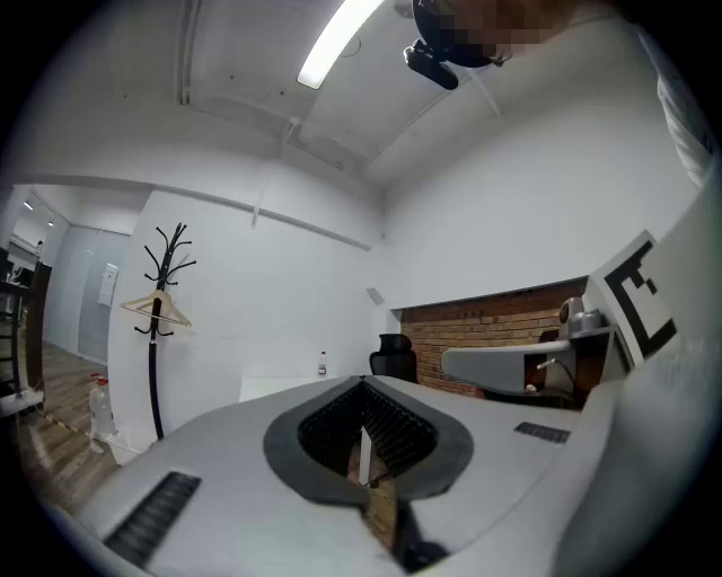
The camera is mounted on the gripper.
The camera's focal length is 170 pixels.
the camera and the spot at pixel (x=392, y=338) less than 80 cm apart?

No

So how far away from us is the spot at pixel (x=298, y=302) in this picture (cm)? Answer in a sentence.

From the viewpoint of this photo, the spot at pixel (x=298, y=302) is 142.0 cm away.

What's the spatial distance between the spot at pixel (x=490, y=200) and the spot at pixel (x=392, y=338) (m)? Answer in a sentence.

Going straight from the spot at pixel (x=490, y=200) to the spot at pixel (x=392, y=338) covers 1.429 m.

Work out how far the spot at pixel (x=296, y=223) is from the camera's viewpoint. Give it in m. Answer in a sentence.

In this image, the depth of the spot at pixel (x=296, y=223) is roughly 1.535 m.

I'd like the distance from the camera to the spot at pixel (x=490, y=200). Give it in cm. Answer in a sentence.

The spot at pixel (x=490, y=200) has a depth from the camera of 109.4 cm.

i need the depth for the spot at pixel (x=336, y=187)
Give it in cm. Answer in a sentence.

The z-distance from the camera to the spot at pixel (x=336, y=187) is 186.5 cm.

